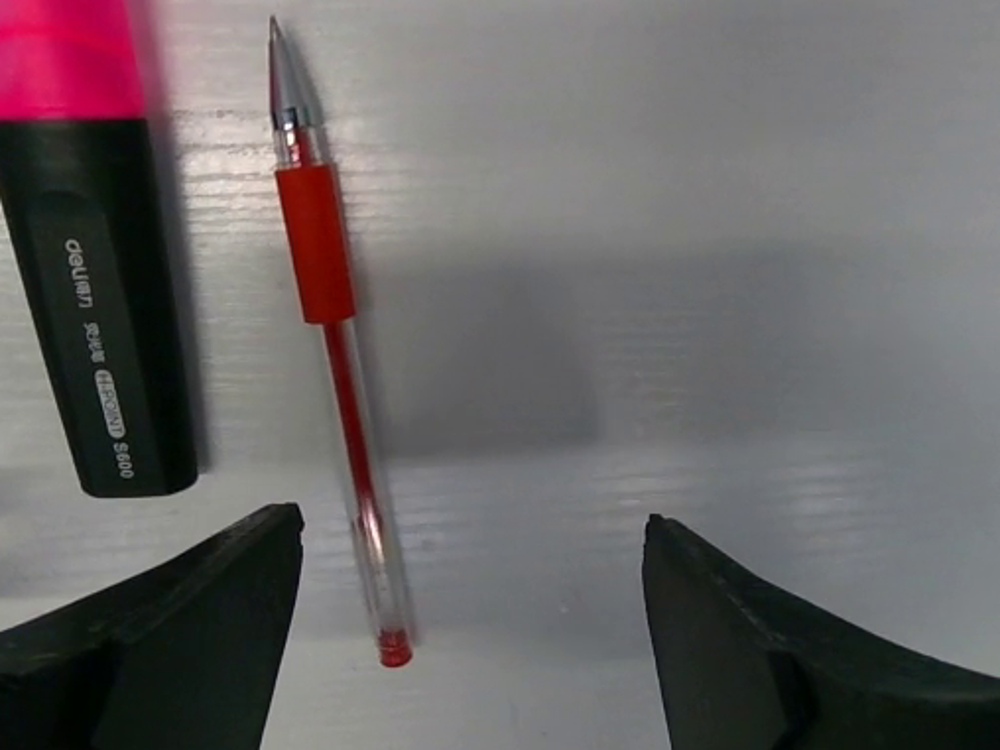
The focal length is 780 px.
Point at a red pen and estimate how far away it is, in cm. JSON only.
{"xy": [304, 168], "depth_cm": 14.3}
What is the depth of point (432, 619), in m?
0.19
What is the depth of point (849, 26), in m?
0.15
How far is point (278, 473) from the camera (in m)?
0.17
